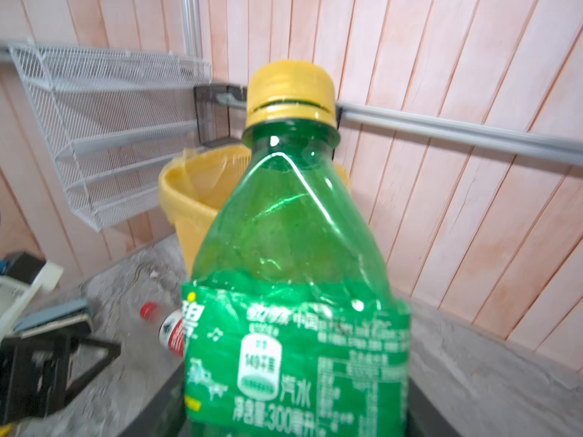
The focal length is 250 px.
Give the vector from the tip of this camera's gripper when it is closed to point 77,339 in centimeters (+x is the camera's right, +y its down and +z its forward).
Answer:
(-21.8, 6.8, 15.5)

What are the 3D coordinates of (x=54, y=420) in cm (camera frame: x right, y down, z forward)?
(-34.3, 27.4, 35.3)

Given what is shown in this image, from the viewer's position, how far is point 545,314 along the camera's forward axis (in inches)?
19.72

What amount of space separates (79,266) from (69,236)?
3.39 inches

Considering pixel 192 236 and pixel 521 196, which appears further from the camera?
pixel 521 196

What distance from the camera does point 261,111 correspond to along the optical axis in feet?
0.280

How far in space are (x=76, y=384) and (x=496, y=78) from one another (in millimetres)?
698

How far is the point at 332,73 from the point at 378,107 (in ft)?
0.411

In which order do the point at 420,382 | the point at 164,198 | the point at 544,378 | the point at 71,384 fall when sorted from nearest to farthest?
the point at 71,384, the point at 164,198, the point at 420,382, the point at 544,378

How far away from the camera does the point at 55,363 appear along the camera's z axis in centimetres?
23.2

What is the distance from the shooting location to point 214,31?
2.067ft

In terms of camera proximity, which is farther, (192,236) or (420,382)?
(420,382)

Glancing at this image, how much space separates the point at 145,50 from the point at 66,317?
1.879 ft

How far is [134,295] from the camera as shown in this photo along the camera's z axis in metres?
0.539

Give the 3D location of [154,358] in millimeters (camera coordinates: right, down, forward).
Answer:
(-243, 233, 434)

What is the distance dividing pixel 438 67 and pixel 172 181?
0.499 m

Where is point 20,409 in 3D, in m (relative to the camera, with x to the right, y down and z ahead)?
(-0.237, 0.158, 0.213)

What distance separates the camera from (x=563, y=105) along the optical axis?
15.22 inches

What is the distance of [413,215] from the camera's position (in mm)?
570

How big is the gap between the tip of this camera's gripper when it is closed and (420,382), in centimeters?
47.4

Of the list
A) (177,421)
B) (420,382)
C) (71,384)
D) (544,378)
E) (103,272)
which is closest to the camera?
(177,421)

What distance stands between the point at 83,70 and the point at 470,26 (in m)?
0.686

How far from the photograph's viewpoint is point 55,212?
53.0cm

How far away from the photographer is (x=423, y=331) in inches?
20.81

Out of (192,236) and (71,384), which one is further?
(192,236)

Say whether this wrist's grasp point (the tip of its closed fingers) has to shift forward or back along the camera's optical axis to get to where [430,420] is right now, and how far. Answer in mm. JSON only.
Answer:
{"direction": "back", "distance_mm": 35}

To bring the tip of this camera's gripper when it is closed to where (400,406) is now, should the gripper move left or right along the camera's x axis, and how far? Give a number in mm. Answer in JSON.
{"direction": "right", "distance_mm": 28}
